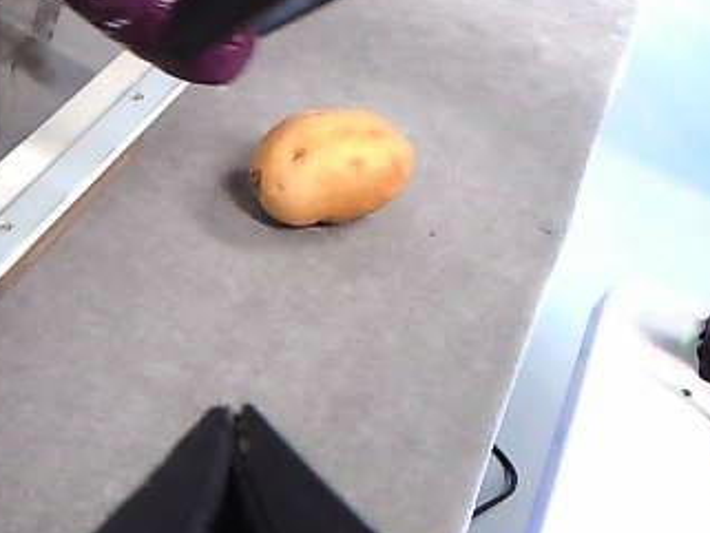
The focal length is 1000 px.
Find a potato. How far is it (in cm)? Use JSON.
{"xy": [330, 164], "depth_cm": 52.7}
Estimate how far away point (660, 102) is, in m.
2.202
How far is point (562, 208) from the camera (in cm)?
62.9
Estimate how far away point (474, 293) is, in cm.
55.8
